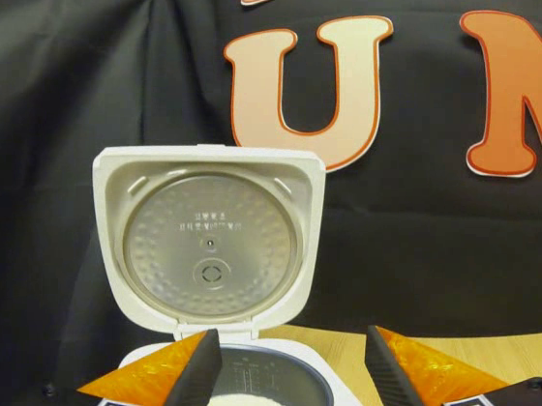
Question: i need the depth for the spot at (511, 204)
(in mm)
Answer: Estimated at 364 mm.

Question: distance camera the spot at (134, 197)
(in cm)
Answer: 28.5 cm from the camera.

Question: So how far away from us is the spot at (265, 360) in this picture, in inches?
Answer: It's 12.6 in away.

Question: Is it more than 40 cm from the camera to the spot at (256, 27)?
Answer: yes

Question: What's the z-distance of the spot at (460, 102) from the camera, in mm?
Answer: Somewhere near 366 mm.

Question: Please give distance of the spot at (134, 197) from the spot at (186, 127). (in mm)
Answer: Around 453 mm, point to point.

